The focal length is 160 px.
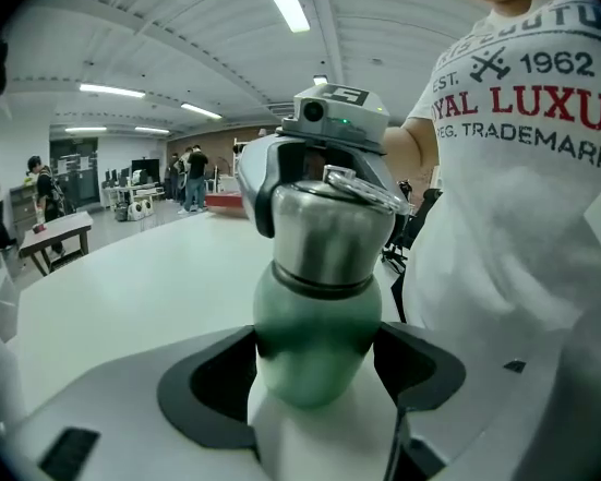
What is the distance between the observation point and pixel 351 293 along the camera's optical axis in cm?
7.6

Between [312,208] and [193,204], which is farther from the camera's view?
[193,204]

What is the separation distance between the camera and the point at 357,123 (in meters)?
0.124

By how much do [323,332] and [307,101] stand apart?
0.541ft

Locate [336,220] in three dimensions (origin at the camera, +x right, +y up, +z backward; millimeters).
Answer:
(13, 7, -59)

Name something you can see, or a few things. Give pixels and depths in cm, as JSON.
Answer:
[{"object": "bottle", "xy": [317, 335], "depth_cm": 7.6}]

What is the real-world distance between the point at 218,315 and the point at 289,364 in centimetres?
12.0

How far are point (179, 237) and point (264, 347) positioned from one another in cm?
38.8

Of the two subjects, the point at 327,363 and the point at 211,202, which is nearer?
the point at 327,363

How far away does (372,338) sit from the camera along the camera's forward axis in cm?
9.0

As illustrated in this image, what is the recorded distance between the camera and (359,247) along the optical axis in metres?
0.068

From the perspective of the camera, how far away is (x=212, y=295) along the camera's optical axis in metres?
0.199

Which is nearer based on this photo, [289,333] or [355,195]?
[355,195]

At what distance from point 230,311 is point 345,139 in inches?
8.43

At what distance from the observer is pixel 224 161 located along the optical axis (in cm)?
444.4

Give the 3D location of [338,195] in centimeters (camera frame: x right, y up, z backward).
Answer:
(1.4, 1.7, -6.1)

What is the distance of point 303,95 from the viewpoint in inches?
4.67

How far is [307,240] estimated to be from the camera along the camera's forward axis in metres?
0.068
